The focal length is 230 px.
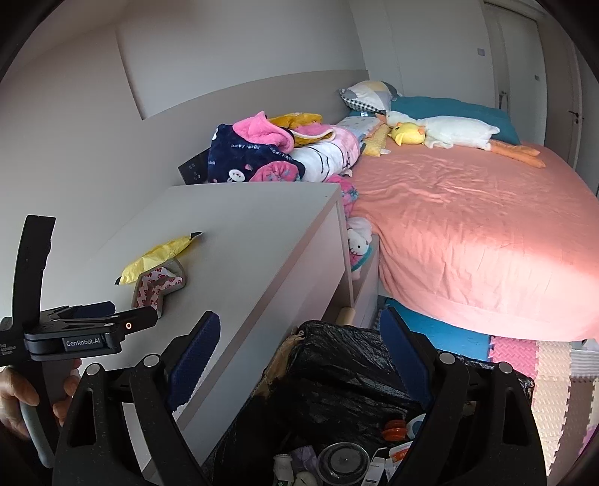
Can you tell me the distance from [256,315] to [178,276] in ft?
0.362

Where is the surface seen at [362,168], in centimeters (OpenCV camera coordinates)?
(28.0, -37.2, 94.9)

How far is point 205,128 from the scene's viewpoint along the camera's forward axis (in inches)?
23.83

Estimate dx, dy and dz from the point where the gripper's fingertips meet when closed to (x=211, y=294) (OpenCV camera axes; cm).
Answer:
(-9.3, 0.8, 9.4)

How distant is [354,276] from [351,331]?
323mm

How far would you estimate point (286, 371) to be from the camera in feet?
0.879

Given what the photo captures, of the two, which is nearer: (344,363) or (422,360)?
(422,360)

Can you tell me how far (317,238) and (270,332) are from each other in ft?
0.431

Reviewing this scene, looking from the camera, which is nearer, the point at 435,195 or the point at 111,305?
the point at 111,305

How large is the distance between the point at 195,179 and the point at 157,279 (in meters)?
0.484

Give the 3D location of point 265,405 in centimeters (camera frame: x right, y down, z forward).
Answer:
(-4.1, 18.6, 23.3)

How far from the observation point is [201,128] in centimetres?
59.5

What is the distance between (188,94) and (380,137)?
104.3 centimetres

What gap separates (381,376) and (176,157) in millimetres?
698

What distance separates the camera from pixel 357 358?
252 millimetres

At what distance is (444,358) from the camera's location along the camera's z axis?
6.8cm

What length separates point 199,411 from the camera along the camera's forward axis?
149 mm

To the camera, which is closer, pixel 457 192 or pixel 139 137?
pixel 139 137

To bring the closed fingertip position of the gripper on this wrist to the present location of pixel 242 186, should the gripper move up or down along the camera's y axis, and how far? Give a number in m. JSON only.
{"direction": "up", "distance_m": 0.158}

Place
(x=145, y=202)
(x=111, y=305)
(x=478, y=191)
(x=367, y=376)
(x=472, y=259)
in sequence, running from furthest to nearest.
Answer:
(x=478, y=191), (x=472, y=259), (x=145, y=202), (x=367, y=376), (x=111, y=305)

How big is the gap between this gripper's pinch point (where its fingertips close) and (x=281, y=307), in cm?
11.9

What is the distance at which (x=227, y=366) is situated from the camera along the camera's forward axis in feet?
0.585

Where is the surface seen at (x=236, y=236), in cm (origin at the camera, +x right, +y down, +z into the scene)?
(-8.1, -2.1, 28.9)

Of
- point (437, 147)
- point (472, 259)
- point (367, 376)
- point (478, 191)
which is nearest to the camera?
point (367, 376)

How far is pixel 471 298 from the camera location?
2.043 feet

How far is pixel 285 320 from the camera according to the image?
0.843ft

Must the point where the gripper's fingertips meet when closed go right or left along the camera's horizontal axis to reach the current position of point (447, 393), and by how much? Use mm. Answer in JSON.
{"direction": "right", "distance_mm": 46}
